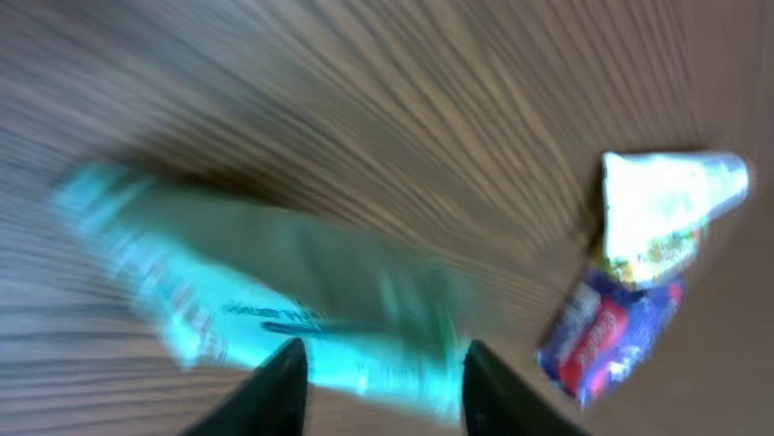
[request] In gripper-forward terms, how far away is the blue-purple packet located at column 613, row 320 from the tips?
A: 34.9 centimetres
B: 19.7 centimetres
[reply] B
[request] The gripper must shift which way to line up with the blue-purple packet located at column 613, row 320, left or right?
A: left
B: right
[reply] B
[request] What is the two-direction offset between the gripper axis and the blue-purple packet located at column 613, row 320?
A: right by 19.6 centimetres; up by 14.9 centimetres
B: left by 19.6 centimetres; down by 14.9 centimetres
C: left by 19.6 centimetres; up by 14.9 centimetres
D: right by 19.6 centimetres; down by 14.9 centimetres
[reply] D
